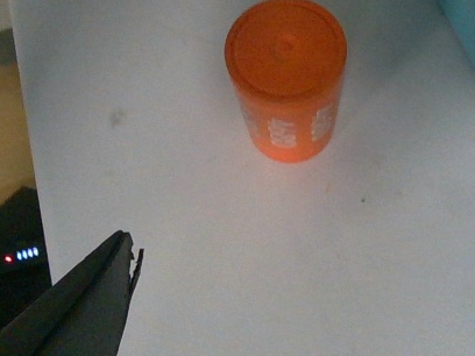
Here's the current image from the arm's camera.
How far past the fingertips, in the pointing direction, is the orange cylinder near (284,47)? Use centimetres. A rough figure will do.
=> 9 cm.
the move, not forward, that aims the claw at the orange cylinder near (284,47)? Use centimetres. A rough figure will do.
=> 0 cm to the left, 1 cm up.
